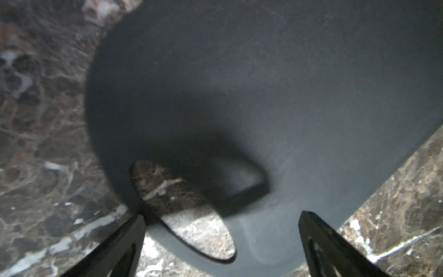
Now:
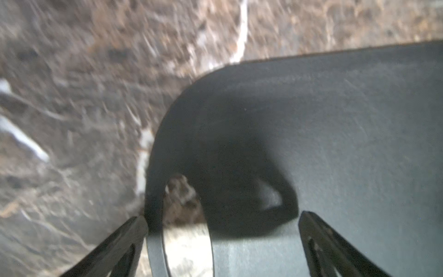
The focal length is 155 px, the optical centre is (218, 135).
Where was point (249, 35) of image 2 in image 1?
out of view
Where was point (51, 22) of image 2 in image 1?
out of view
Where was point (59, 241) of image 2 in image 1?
out of view
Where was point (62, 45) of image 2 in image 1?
out of view
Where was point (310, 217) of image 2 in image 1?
on the gripper
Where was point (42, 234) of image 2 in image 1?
out of view
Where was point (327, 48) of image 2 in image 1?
out of view
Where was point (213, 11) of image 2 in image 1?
out of view
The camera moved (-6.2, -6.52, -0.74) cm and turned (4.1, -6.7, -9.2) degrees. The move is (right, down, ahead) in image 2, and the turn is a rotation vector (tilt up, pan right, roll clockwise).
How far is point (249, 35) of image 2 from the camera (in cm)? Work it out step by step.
Same point in image 1: out of view, so can't triangulate
Depth ≈ 8.8 cm
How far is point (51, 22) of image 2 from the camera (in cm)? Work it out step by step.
Same point in image 1: out of view, so can't triangulate
Depth ≈ 8.0 cm
